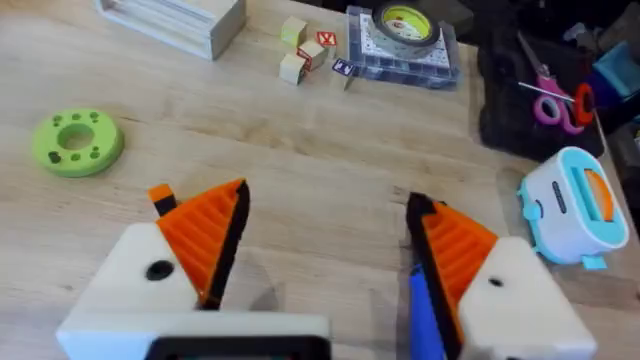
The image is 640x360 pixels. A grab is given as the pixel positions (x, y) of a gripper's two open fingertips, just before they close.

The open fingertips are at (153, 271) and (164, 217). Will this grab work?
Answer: No

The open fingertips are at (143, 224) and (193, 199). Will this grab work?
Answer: Yes

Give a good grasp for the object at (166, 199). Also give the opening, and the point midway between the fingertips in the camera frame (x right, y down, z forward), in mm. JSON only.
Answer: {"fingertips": [[144, 213], [185, 196]], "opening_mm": 41, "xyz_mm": [-159, 30, 365]}

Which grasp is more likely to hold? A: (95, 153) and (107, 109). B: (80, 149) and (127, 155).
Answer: B

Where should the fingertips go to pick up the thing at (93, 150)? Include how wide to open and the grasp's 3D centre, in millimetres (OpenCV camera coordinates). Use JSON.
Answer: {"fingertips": [[31, 167], [80, 146]], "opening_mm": 52, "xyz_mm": [-309, -20, 421]}

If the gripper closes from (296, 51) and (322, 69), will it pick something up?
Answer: Yes

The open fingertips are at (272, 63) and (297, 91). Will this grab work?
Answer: No

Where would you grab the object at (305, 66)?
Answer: [[275, 58], [313, 87]]

